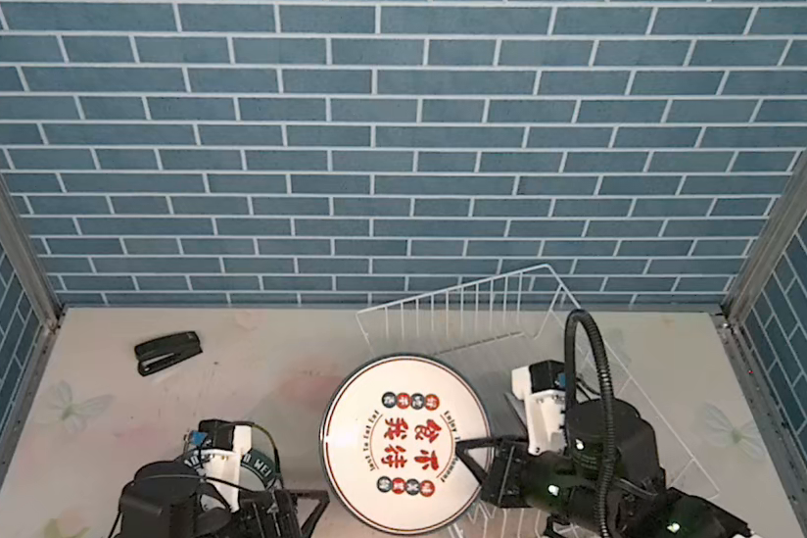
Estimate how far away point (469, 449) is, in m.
0.77
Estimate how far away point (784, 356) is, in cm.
114.5
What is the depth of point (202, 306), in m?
1.27
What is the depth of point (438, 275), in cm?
122.0
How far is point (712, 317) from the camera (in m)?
1.25
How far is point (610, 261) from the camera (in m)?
1.20
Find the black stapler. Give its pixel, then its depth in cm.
(174, 348), 114.7 cm
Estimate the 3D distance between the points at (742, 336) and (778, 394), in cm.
13.8
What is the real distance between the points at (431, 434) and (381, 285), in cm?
50.2
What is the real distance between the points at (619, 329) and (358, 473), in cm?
62.0
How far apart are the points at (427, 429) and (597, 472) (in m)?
0.24
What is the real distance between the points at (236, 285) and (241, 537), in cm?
62.6
